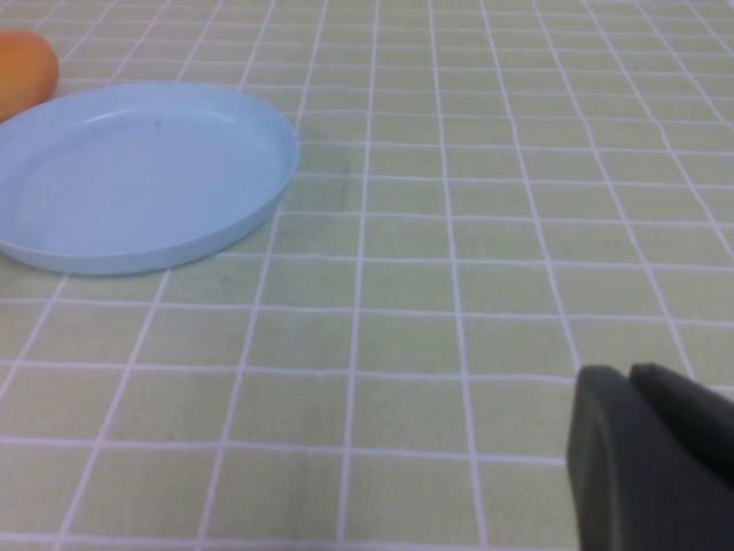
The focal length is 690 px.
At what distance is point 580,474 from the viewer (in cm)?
11.6

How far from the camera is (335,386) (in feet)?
1.01

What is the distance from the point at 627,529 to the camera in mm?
70

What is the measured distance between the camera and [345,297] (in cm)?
35.2

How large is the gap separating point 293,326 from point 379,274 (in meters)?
0.06

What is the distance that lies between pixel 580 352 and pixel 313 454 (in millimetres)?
134

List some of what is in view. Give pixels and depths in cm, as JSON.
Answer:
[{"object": "blue plate", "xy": [139, 172], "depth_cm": 43.0}, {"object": "mango", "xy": [25, 71], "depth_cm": 46.2}]

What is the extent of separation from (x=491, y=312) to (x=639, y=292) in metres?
0.08

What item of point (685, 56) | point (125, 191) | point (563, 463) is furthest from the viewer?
point (685, 56)

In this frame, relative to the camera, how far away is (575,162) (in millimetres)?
457

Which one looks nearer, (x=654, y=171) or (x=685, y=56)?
(x=654, y=171)

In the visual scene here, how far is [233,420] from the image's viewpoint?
0.29 metres

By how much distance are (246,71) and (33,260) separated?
265 millimetres

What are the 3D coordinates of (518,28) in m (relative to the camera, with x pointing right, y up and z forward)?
(0.140, 0.239, 0.639)

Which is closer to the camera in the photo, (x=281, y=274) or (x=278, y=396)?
(x=278, y=396)

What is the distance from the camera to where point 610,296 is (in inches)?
14.02

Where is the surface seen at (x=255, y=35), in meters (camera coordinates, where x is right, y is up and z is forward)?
(-0.096, 0.223, 0.612)

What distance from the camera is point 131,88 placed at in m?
0.48
